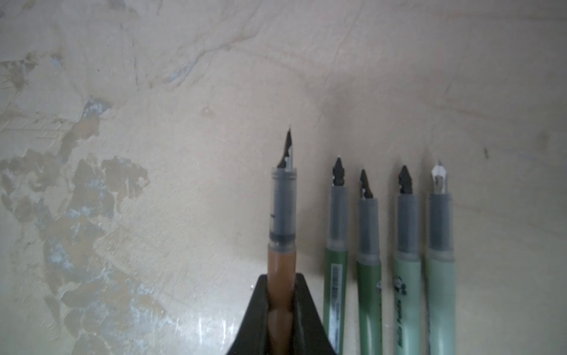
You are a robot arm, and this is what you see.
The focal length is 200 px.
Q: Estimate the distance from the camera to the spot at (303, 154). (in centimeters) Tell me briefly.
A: About 11.6 centimeters.
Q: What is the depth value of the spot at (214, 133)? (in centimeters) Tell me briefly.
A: 12.5 centimeters or so.
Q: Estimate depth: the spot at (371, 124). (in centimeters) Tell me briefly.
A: About 11.0 centimeters.
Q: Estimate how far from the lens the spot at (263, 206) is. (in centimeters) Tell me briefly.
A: 11.9 centimeters or so.
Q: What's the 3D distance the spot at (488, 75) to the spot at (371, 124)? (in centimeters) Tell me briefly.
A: Roughly 6.0 centimeters in a straight line.
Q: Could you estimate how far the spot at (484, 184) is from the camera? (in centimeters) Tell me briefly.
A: Close to 10.2 centimeters.
